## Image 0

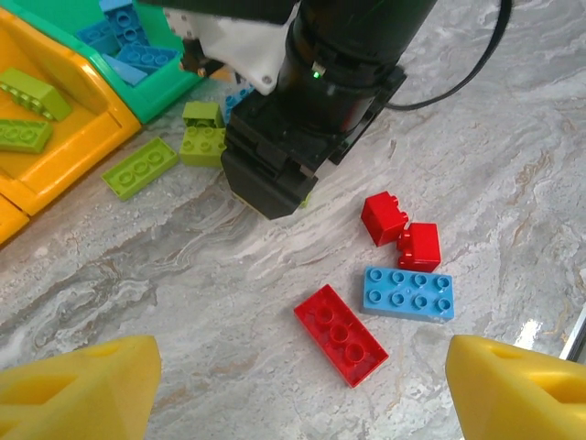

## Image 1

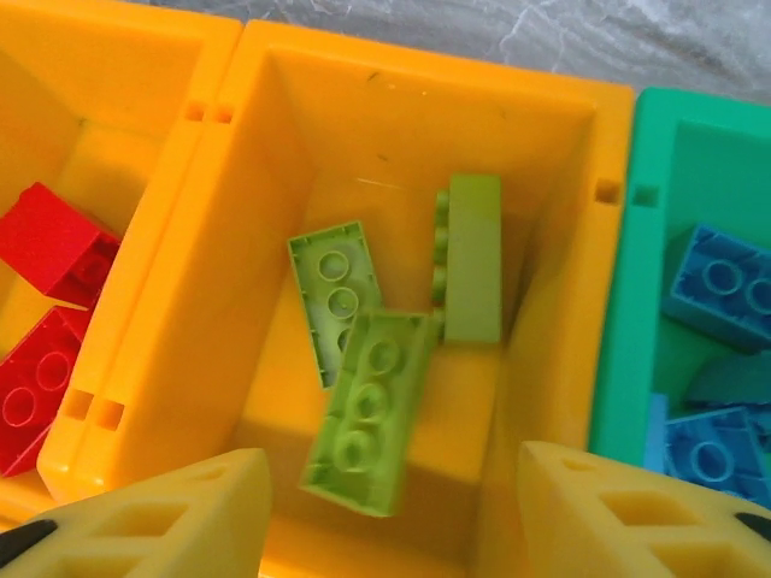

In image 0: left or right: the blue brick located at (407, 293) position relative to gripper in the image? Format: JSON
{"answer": "right"}
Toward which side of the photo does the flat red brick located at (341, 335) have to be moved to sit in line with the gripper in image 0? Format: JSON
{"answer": "left"}
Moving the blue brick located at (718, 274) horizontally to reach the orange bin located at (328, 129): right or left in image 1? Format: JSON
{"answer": "left"}
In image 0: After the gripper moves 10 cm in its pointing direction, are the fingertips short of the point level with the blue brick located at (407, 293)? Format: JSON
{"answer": true}
